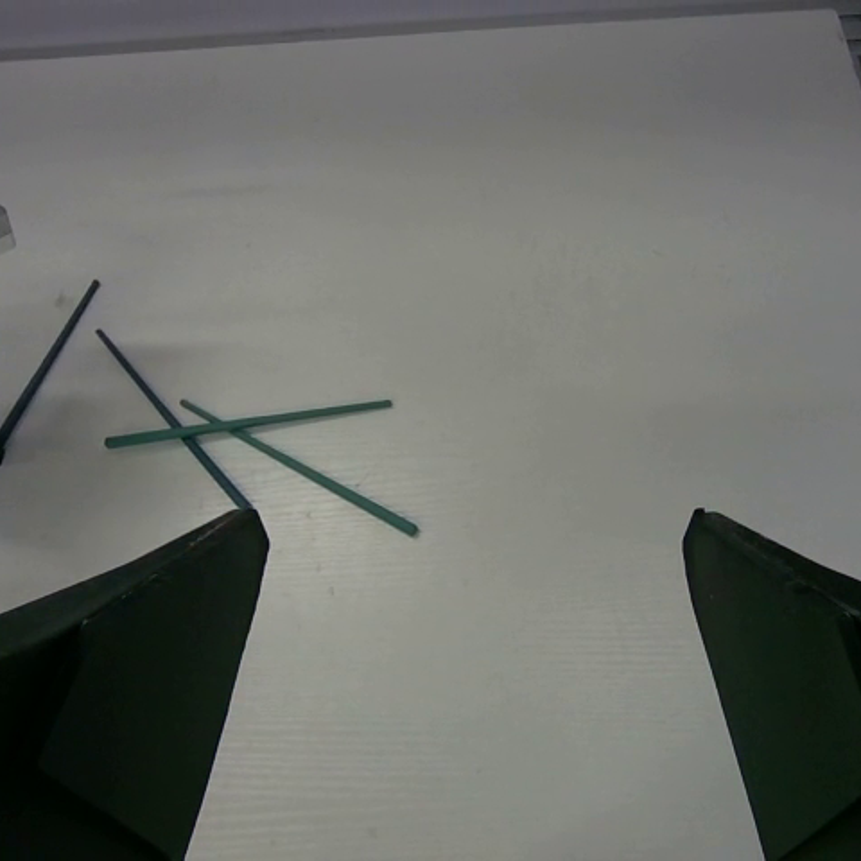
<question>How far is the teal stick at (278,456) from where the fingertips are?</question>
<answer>That's about 33.0 centimeters.</answer>
